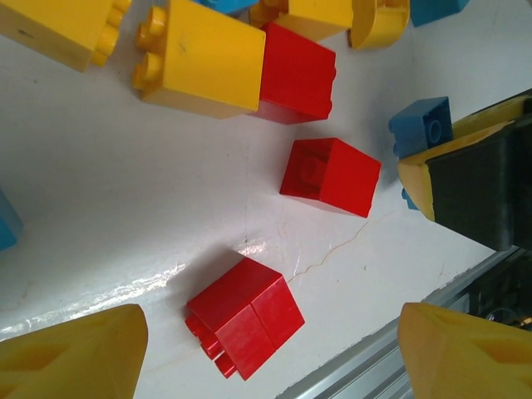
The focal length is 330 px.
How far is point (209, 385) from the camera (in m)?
0.167
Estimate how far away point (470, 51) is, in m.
0.280
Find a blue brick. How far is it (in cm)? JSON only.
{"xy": [426, 12], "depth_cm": 22.1}
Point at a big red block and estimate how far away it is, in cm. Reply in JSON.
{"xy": [327, 172], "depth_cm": 15.6}
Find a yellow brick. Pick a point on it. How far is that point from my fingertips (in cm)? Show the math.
Where the fingertips would meet: at (271, 320), depth: about 9.4 cm
Yellow brick: at (200, 66), depth: about 11.5 cm
Ahead = object depth - fingertip depth = 11.5 - 9.4 = 2.1 cm
Right of the fingertips: about -2.5 cm
Down from the fingertips: about -8.2 cm
Straight-line distance = sqrt(ahead^2 + right^2 + down^2) = sqrt(2.1^2 + (-2.5)^2 + (-8.2)^2) = 8.8 cm
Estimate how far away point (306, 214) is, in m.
0.192
